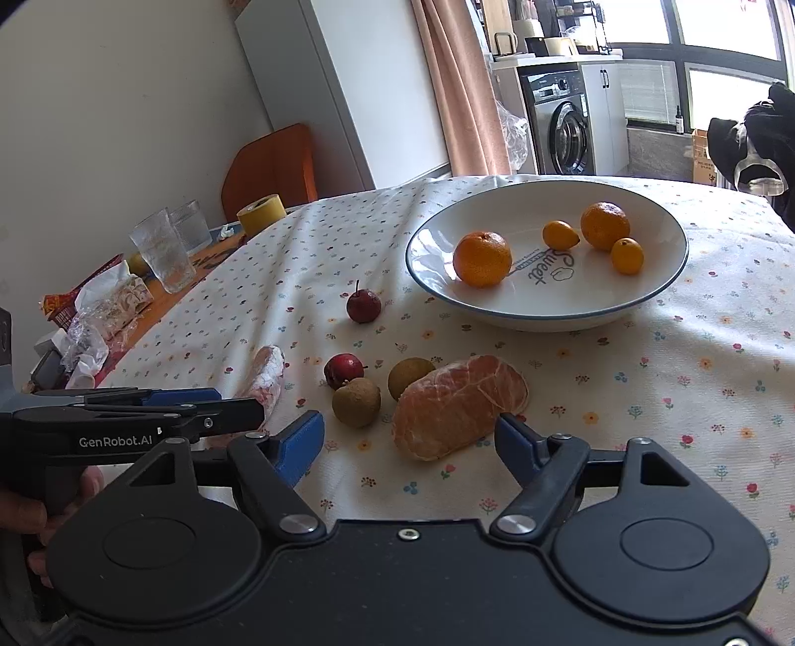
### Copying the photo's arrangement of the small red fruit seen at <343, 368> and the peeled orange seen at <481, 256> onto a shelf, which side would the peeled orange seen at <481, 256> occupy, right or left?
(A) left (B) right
(B)

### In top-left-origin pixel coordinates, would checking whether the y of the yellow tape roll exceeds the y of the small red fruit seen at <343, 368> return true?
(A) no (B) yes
(A)

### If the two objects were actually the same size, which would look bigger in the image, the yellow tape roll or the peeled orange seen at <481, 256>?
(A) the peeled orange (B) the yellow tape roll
(A)

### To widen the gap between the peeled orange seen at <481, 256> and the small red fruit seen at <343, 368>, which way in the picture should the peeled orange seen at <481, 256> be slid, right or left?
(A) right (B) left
(A)

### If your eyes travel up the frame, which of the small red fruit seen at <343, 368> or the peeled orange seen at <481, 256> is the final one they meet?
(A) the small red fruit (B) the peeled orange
(B)

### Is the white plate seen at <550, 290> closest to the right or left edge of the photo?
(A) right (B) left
(A)

